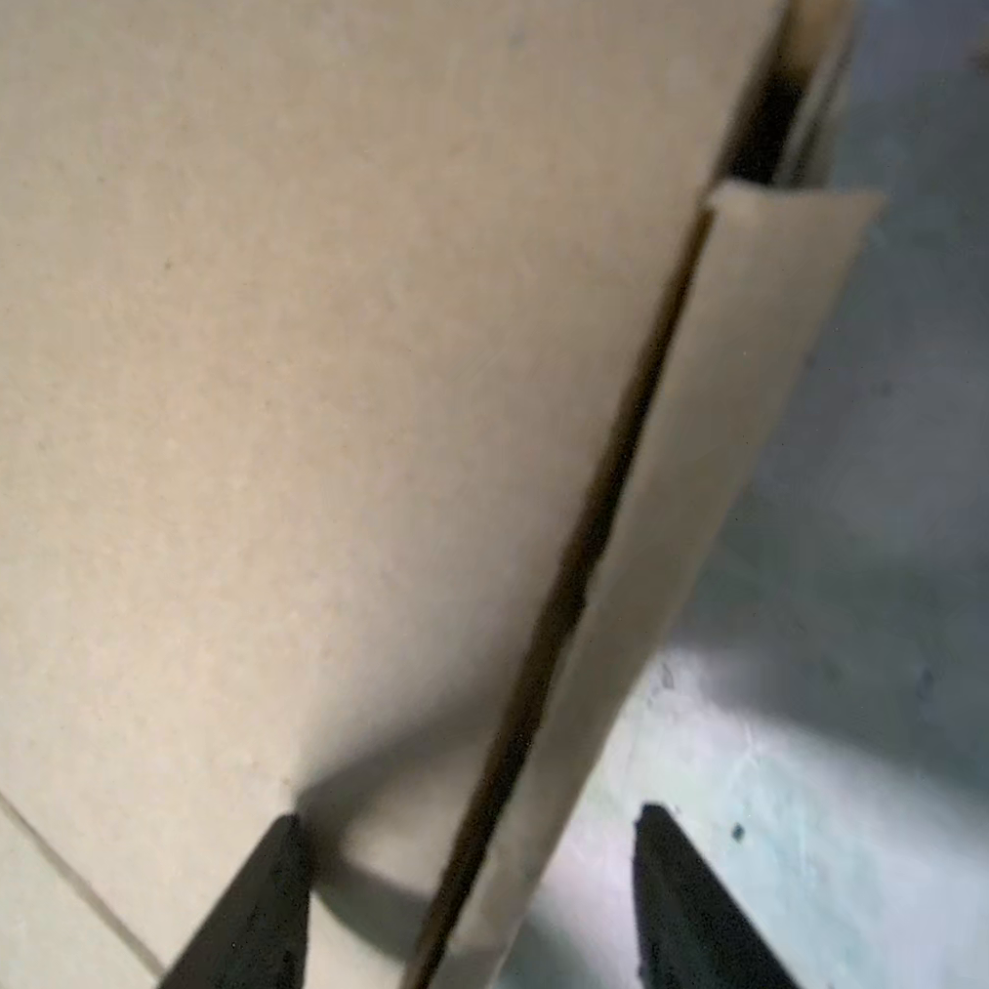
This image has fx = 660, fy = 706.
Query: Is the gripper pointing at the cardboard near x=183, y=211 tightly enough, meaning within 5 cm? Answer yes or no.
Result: No.
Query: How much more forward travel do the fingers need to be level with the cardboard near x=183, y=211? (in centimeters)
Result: 2.2 cm.
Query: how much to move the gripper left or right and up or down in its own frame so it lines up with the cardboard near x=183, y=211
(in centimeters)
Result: Left by 3.2 cm, then up by 7.7 cm.
